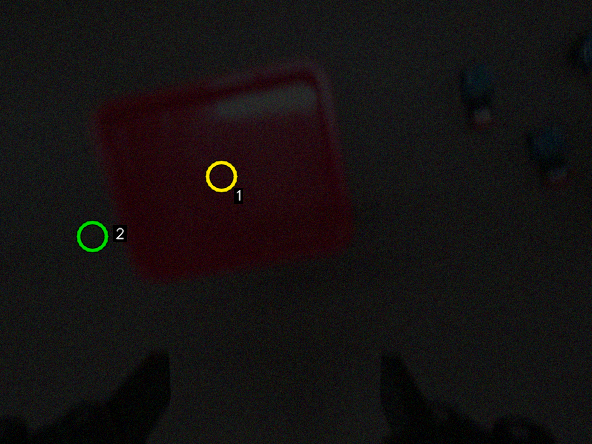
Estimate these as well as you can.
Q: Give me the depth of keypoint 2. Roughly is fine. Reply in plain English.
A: It's about 0.56 m away.
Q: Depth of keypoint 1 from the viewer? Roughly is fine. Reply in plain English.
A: Maybe 0.52 m.
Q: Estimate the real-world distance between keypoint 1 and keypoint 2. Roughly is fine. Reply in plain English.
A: About 0.23 m.
